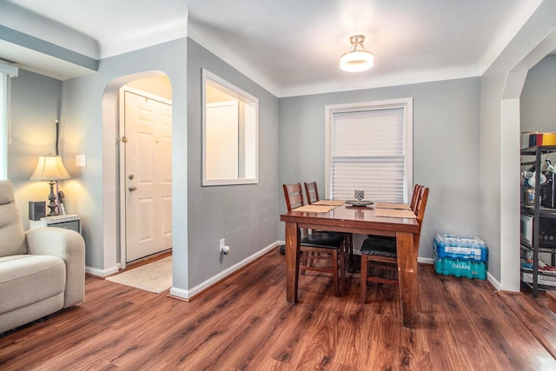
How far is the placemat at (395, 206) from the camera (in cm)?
282.2
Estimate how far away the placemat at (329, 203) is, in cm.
309.2
